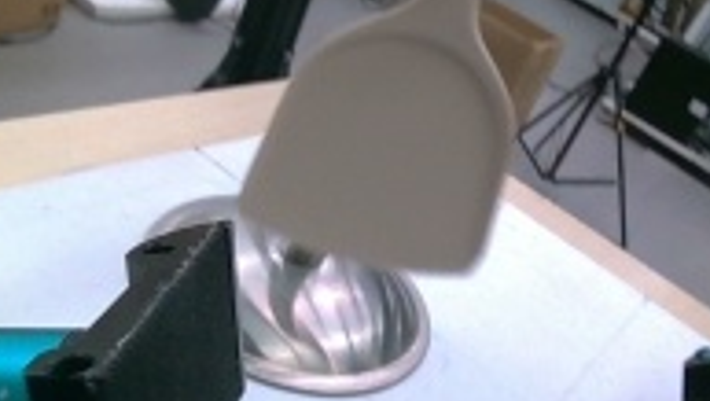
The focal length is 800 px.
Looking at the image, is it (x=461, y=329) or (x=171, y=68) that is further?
(x=171, y=68)

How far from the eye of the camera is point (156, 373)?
0.254 feet

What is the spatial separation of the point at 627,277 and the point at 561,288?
11.9 cm

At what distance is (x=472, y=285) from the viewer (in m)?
0.47

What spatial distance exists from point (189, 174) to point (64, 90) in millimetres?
1466

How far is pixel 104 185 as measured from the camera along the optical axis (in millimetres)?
420

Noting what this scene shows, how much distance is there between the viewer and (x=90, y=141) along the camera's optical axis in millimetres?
463

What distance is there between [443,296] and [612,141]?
100.89 inches

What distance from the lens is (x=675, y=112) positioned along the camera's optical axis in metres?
2.93

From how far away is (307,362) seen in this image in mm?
354

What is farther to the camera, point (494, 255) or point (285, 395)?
point (494, 255)

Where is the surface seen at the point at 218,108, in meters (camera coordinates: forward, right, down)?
(0.580, -0.094, -0.064)

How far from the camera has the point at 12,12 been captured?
1857 mm

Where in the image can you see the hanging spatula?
[388, 145]

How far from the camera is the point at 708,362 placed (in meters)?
0.31

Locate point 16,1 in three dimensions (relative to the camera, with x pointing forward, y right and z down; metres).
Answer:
(1.855, -0.737, -0.435)

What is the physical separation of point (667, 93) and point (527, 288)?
2.70 m

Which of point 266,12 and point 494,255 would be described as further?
point 266,12
